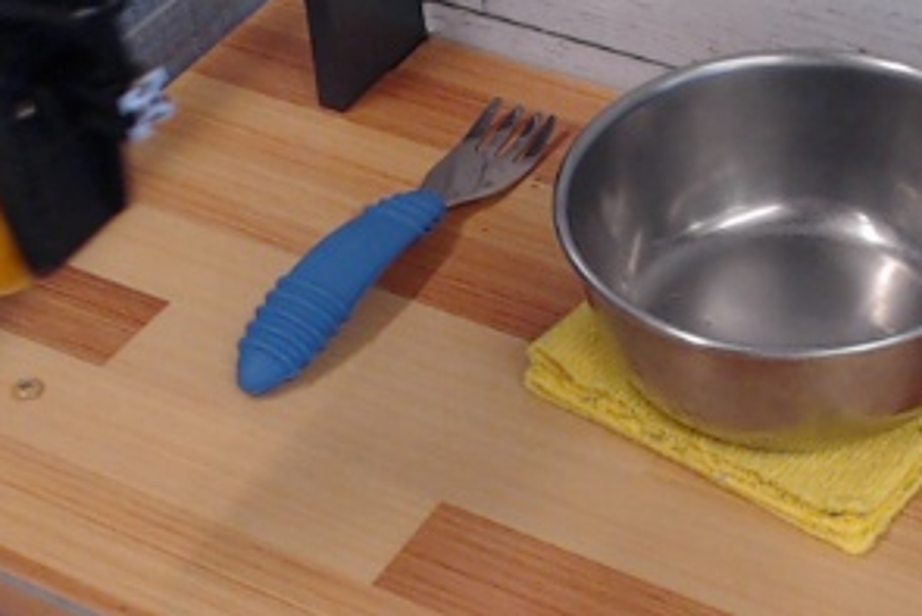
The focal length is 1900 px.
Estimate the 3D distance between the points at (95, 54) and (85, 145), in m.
0.042
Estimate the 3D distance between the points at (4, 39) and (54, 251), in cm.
4.5
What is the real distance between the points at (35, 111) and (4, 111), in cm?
0.6
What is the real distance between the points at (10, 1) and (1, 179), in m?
0.040
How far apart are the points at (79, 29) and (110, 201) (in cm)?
4.5
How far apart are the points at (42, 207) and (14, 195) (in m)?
0.005
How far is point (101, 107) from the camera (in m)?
0.338
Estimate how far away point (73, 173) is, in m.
0.369
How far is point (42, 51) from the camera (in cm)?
33.9
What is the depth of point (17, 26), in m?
0.337
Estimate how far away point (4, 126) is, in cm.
33.9
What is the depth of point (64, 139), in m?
0.350
